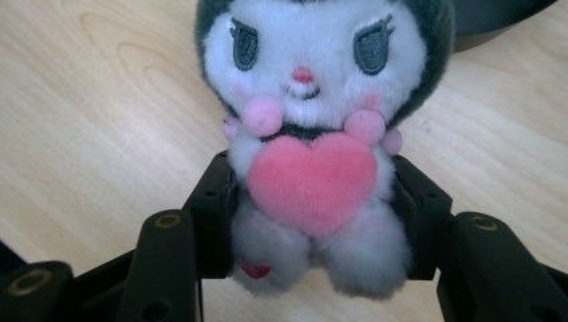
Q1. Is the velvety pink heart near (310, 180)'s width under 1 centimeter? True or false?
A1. false

